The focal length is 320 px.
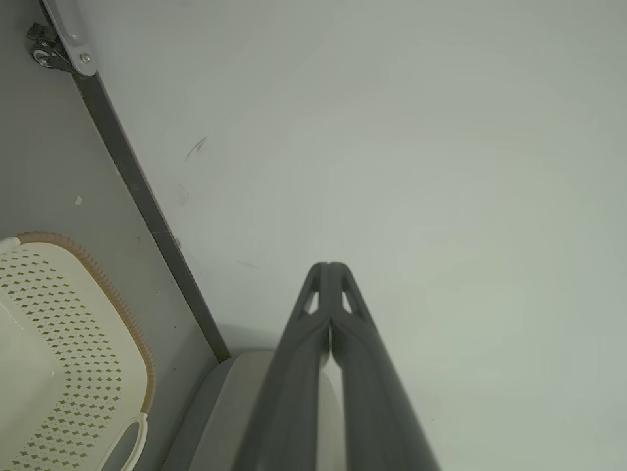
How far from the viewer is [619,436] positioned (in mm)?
762

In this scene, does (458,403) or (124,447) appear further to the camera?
(458,403)

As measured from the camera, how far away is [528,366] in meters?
0.715

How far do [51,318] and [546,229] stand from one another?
791 mm

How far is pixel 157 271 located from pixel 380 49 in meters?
0.596

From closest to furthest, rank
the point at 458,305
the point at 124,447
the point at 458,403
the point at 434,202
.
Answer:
the point at 124,447 → the point at 434,202 → the point at 458,305 → the point at 458,403

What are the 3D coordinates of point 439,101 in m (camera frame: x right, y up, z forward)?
(0.197, 0.208, 0.488)

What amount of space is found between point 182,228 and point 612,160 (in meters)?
0.786

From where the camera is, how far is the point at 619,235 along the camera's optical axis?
0.529 metres

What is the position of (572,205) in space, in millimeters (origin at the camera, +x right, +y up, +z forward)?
(457, 55, 524)

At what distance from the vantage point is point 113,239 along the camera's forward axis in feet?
1.942

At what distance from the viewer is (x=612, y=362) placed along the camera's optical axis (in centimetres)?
65.5

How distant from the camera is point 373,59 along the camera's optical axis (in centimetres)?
47.4

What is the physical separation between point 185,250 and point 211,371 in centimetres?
34.8

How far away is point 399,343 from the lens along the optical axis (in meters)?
0.748

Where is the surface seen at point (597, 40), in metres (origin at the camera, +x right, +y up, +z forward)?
(0.397, 0.276, 0.411)

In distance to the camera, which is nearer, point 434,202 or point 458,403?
point 434,202

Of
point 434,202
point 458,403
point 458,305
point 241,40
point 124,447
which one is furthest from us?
point 458,403

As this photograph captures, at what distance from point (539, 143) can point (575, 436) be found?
0.876 meters

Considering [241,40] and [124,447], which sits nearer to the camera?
[124,447]

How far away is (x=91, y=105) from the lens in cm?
55.8

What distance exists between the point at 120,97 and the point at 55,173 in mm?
161

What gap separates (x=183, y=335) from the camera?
0.753 metres
